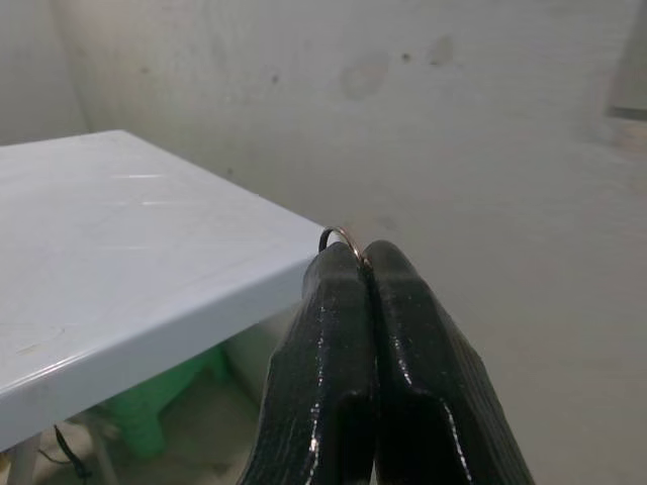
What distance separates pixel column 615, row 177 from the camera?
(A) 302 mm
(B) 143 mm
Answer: (A) 302 mm
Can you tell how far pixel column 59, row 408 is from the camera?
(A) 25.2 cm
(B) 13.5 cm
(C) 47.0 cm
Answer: (A) 25.2 cm
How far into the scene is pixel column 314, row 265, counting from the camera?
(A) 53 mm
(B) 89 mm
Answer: (B) 89 mm
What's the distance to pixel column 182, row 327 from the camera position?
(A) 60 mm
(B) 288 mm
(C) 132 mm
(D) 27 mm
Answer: (B) 288 mm
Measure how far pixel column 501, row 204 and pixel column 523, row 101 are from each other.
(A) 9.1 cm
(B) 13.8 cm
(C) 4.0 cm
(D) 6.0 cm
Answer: (A) 9.1 cm
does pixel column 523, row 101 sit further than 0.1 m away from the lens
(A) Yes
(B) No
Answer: (A) Yes
